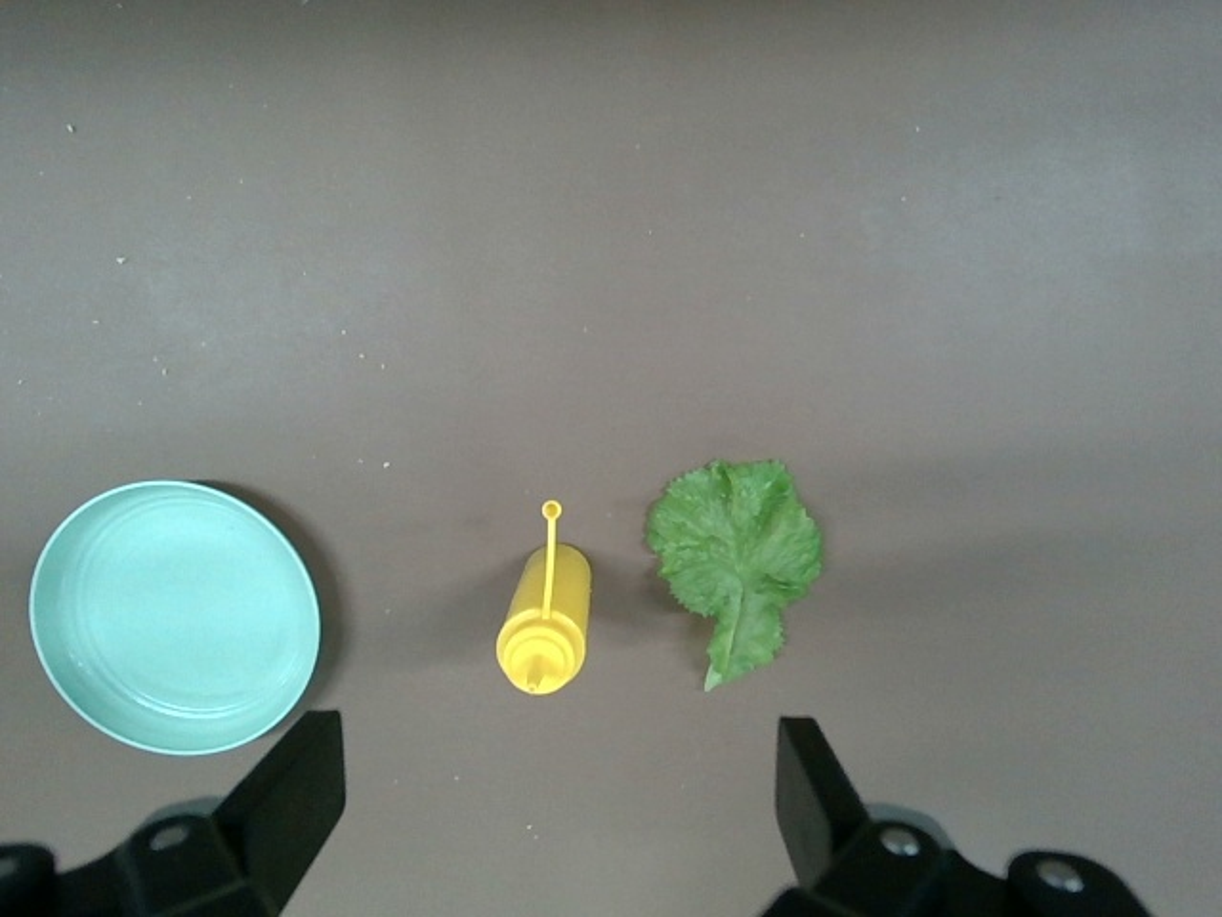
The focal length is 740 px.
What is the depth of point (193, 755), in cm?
52.1
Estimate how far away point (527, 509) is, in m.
0.526
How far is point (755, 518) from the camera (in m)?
0.519
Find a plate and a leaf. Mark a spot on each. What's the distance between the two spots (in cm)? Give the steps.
Plate: pixel (176, 625), depth ≈ 52.9 cm
Leaf: pixel (732, 535), depth ≈ 52.1 cm
Gap across the image ≈ 40.4 cm
Depth gap = 52.9 - 52.1 = 0.8 cm
Straight-line distance = √(gap across the image² + depth gap²) = √(40.4² + 0.8²) = 40.4 cm
